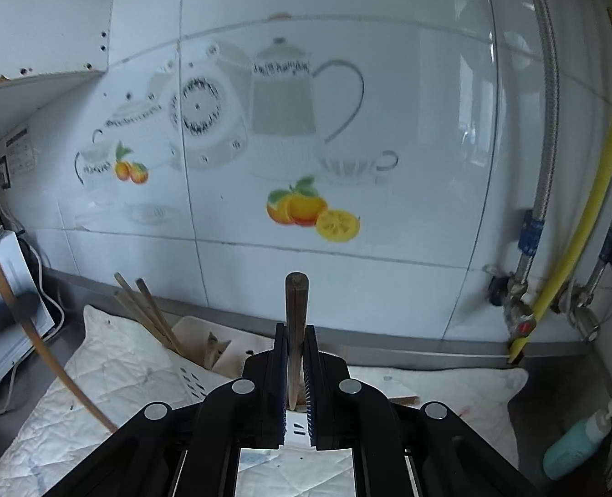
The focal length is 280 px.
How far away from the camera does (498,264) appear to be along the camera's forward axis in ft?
0.881

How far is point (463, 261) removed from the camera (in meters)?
0.278

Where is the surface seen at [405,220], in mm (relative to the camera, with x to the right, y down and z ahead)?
(102, -29, 274)

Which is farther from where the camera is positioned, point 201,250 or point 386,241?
point 201,250

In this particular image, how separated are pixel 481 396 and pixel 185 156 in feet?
1.683

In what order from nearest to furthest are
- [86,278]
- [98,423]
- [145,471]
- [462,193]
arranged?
[145,471] < [462,193] < [98,423] < [86,278]

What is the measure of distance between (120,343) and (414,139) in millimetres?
549

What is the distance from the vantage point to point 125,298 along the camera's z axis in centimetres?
22.6

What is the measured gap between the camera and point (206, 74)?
0.790ft

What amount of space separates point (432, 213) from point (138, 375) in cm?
48.9

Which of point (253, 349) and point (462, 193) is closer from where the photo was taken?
point (462, 193)

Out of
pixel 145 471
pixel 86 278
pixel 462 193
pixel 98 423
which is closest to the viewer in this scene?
pixel 145 471

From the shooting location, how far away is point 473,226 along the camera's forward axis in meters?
0.259

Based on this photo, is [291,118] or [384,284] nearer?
[291,118]

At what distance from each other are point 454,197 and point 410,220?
0.176 ft

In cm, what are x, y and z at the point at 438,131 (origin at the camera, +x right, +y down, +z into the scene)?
(12.5, -11.1, 22.8)

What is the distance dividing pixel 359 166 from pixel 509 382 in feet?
1.187

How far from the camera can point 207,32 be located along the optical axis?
217 millimetres

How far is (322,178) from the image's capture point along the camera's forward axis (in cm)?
27.3

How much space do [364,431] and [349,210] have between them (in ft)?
0.788

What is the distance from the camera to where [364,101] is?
231 millimetres

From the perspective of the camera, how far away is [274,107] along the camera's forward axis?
0.249 m

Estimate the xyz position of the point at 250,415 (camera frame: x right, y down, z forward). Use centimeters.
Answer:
(-1.5, 4.7, 6.8)
